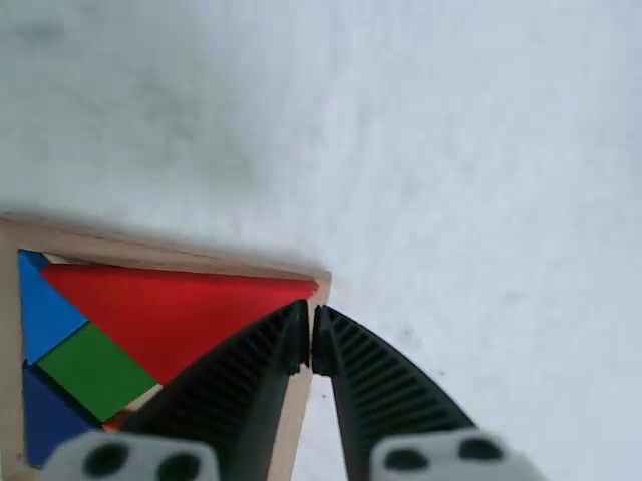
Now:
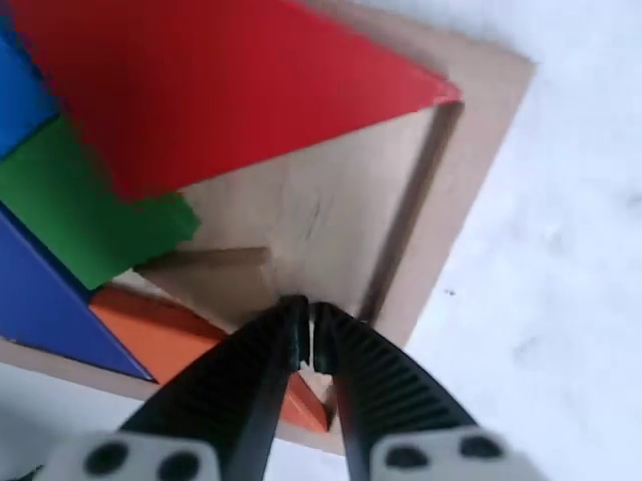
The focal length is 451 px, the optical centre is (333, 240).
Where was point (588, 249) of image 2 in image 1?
hidden
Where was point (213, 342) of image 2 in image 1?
hidden
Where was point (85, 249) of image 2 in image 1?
[93, 397]
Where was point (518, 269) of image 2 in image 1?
hidden
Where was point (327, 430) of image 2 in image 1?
out of view
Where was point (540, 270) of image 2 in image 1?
hidden
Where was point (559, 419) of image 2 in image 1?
hidden
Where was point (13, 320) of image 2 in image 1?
[40, 451]
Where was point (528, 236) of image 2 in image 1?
hidden
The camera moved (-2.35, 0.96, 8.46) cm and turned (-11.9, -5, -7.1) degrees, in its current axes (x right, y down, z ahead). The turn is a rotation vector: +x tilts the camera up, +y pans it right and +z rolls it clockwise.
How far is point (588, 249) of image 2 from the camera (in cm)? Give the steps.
In image 1: hidden, so can't triangulate
Estimated depth: about 10.2 cm
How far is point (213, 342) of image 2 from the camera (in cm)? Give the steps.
In image 1: hidden, so can't triangulate
Estimated depth: about 11.7 cm
